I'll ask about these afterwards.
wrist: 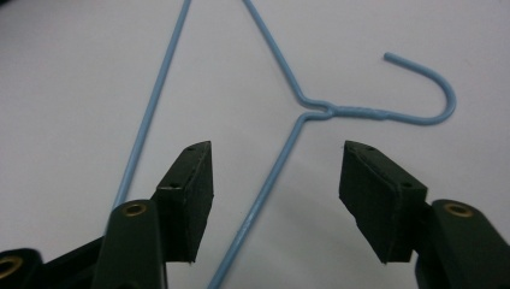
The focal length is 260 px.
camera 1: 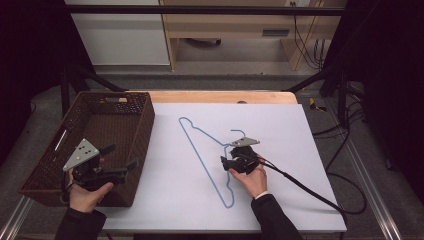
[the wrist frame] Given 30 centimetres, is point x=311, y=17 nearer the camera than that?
yes
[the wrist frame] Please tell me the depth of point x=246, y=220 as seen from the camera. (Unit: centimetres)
About 13.6 centimetres.
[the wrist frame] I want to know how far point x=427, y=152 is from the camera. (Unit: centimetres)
I'd estimate 15.3 centimetres.
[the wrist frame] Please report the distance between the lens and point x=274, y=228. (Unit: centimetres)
About 13.4 centimetres.
